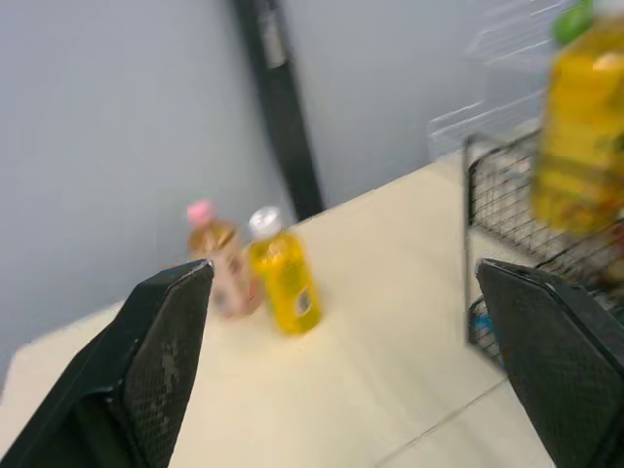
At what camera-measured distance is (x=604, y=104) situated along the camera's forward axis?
0.726 feet

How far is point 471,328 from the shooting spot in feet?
1.275

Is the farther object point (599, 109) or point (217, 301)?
point (217, 301)

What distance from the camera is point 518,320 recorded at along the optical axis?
0.274ft

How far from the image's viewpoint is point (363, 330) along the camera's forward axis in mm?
448

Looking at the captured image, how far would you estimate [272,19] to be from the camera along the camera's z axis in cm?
59.7

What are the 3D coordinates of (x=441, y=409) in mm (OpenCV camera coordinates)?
(117, 161, 352)

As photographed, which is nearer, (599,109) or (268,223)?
(599,109)

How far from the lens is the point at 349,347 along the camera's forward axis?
0.432 meters

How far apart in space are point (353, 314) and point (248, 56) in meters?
0.445

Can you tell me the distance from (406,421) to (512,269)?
1.020 ft

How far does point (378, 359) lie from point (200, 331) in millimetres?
354

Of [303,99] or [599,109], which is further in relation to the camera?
[303,99]

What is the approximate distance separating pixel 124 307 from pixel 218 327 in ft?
1.485

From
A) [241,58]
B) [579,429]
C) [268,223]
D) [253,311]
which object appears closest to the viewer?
[579,429]

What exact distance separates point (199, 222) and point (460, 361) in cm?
31.7

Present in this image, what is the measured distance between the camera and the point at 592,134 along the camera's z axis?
0.762ft

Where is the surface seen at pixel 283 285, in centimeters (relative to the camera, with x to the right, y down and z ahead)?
(-3.2, 5.3, 40.9)

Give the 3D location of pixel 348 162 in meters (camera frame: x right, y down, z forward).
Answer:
(0.077, -0.161, 0.854)

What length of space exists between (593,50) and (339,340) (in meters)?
0.345

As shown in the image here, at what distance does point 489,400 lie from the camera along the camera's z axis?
34.9 centimetres

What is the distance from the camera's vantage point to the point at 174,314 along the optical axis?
0.074 meters

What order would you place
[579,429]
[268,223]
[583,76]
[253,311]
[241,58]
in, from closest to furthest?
1. [579,429]
2. [583,76]
3. [268,223]
4. [253,311]
5. [241,58]
